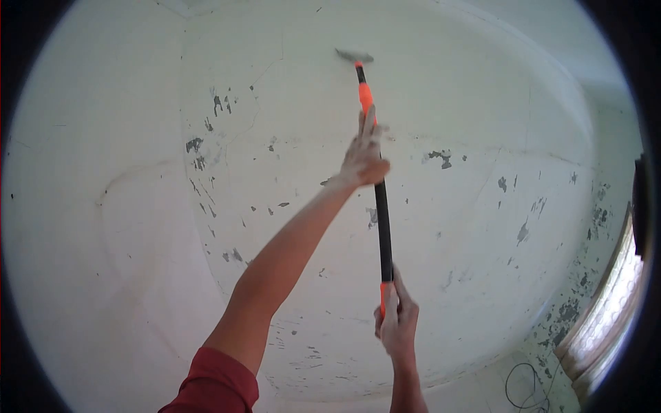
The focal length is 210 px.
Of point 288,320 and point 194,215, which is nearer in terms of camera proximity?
point 194,215

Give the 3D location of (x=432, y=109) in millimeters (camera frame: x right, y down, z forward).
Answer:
(333, -307, 555)

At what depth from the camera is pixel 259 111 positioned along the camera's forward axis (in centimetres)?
56.1

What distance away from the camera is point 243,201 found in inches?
25.59

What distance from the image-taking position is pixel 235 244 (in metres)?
0.708

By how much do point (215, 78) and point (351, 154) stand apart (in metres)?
0.514

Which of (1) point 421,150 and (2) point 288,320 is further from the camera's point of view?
(2) point 288,320

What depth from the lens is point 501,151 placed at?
1.926ft

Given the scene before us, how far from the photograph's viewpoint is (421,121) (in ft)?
1.857

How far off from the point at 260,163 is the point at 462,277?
947 mm

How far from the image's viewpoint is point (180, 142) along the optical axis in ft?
1.873

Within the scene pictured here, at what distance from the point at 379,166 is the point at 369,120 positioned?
11.6cm

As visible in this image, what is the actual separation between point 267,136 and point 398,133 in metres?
0.387

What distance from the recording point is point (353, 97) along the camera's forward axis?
1.812 ft

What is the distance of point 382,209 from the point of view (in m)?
0.379

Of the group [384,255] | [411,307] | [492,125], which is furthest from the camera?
[492,125]

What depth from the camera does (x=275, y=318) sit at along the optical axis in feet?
2.833

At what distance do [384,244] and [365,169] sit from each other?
136 millimetres

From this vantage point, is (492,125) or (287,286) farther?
(492,125)

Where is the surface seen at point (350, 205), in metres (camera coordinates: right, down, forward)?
(0.075, -0.006, 0.669)

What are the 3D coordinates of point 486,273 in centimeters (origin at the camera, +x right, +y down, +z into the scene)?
(78.2, 32.2, 77.9)

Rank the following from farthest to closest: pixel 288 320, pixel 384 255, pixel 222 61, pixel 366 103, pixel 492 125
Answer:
1. pixel 288 320
2. pixel 492 125
3. pixel 222 61
4. pixel 366 103
5. pixel 384 255

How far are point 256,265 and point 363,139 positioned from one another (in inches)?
11.62
